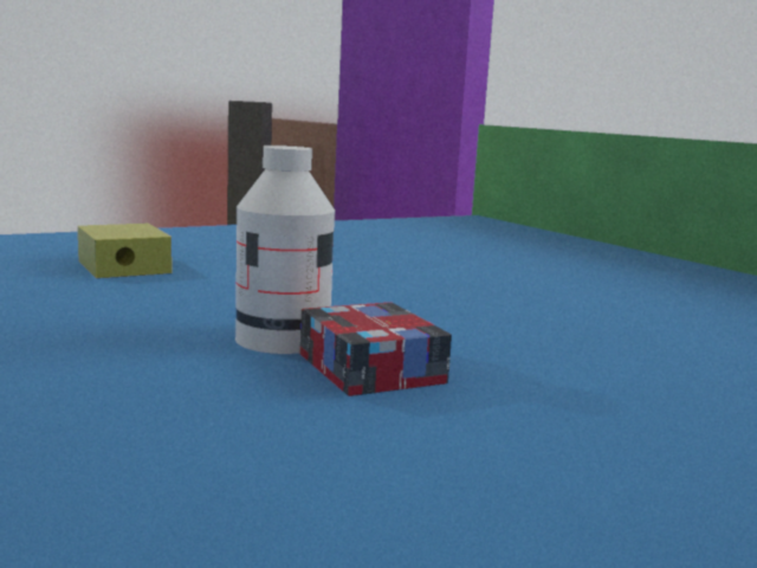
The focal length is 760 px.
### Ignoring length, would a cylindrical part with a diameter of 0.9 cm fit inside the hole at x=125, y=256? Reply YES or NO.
YES

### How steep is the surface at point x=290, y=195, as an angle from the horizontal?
about 54°

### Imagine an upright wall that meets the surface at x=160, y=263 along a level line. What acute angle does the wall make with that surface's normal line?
about 90°

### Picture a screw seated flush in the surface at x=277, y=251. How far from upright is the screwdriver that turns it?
about 90°

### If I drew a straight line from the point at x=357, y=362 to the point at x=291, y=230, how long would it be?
about 10.0 cm

